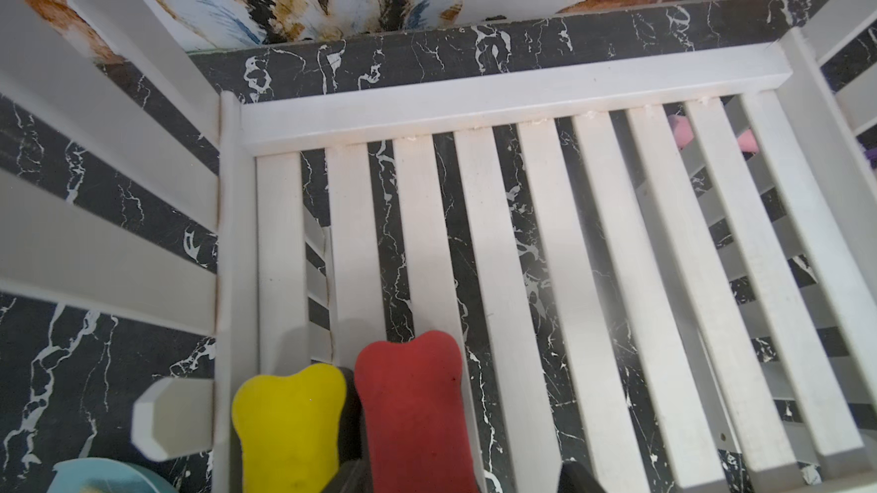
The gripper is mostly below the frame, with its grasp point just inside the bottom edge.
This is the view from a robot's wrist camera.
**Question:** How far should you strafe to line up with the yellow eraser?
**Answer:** Left: 6cm.

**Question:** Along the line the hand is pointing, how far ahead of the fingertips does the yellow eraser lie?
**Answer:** About 2cm.

